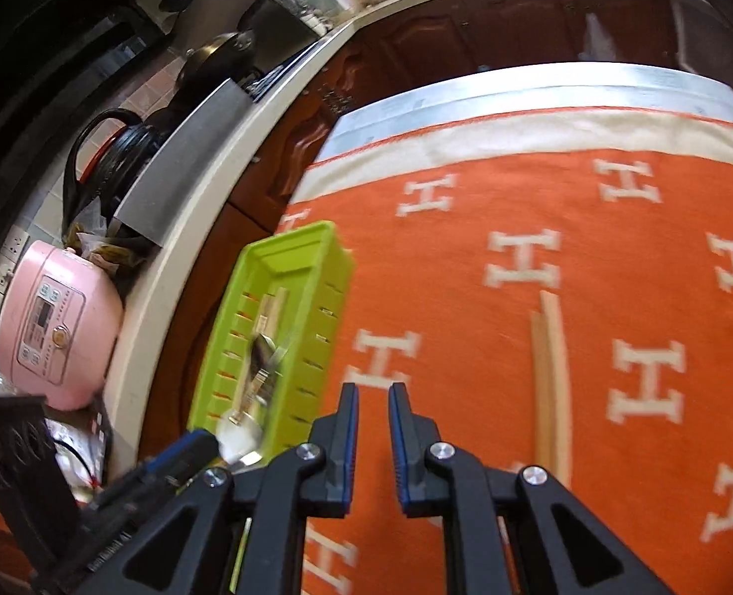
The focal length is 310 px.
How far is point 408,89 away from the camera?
906 mm

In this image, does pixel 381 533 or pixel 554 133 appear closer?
pixel 381 533

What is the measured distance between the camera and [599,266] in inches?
5.86

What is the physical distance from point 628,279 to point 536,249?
2.65 inches

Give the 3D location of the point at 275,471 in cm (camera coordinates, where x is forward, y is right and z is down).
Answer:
(6.7, -2.4, 4.5)

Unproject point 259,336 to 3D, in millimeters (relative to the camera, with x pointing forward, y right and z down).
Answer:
(242, -89, 32)

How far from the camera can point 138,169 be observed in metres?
0.411

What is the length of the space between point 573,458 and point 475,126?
0.301 metres

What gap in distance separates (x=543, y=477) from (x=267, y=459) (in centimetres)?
15.8

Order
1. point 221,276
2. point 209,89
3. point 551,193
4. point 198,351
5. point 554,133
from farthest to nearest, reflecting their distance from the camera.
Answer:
point 209,89, point 221,276, point 198,351, point 554,133, point 551,193

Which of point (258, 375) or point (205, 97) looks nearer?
point (258, 375)

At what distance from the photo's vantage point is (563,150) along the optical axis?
196 mm

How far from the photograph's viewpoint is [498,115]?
0.256 meters

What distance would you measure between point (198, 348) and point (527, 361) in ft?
1.271

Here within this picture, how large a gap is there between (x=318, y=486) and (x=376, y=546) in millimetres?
133

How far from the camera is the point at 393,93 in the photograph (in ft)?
2.886

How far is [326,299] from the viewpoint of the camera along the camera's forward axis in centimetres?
22.5

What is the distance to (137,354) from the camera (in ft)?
0.901

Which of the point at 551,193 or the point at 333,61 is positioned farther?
the point at 333,61

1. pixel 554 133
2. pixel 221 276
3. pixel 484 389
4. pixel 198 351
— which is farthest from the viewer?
pixel 221 276

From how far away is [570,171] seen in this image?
18.6cm

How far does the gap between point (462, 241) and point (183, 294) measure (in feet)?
1.115

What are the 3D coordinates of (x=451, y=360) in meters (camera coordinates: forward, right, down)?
(0.180, 0.052, 0.039)
